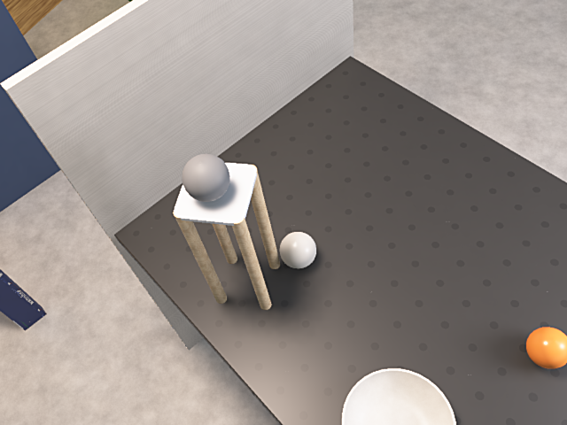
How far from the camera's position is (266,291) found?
0.97 metres

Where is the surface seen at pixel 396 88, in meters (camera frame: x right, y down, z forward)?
(0.250, -0.277, 1.277)

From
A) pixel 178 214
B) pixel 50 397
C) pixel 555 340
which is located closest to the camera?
pixel 178 214

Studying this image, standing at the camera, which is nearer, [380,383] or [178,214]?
[178,214]

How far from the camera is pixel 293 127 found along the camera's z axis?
1249mm

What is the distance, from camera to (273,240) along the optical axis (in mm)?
982

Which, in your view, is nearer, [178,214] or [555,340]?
[178,214]

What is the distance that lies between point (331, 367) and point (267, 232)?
0.811ft

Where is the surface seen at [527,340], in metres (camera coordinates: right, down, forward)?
(0.376, 0.198, 0.898)

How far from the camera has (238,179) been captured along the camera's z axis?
81.9 cm

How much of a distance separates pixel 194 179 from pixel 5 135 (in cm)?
141.3

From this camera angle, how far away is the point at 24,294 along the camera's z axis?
1.66 m

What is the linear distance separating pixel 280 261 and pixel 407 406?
1.101ft

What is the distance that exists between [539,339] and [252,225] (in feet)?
1.75

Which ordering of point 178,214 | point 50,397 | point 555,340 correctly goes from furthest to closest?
point 50,397 > point 555,340 > point 178,214

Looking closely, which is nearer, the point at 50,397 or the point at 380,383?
the point at 380,383

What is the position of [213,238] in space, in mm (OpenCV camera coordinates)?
(-137, 51, 1110)

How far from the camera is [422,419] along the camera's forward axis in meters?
0.88

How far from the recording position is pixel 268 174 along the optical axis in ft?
3.88

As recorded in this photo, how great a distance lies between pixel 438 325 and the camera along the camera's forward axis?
0.96 meters

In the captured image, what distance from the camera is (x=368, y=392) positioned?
2.937 ft

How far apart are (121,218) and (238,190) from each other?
0.42 meters

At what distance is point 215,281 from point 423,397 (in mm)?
379
